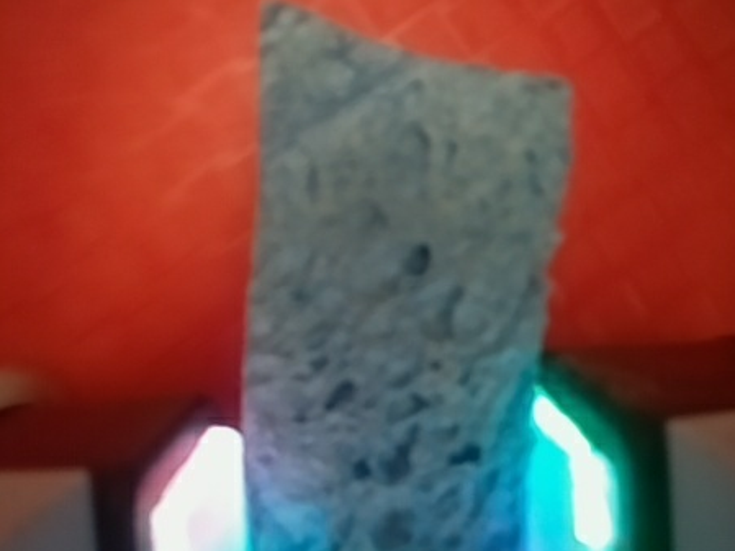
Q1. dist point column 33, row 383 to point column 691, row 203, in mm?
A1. 91

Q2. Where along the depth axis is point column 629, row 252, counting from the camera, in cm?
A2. 7.1

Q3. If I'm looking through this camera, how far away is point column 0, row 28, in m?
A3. 0.063

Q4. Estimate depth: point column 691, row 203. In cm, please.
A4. 7.1

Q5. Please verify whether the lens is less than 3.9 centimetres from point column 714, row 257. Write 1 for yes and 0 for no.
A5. 0

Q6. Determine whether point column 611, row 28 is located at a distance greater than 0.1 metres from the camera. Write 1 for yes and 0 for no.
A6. 0

